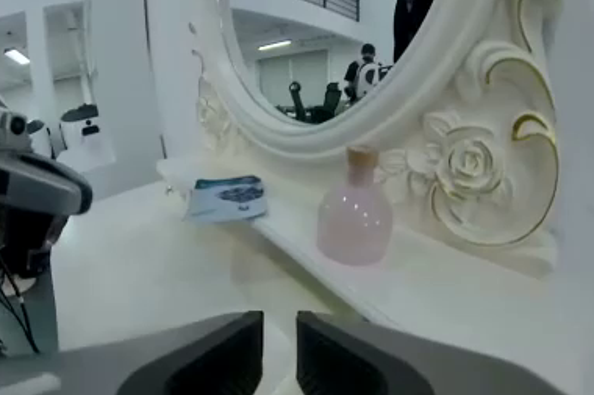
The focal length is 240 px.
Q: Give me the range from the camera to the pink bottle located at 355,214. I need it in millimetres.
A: 210 millimetres
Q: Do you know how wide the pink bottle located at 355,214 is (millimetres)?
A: 69 millimetres
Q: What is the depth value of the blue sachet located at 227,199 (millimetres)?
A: 347 millimetres
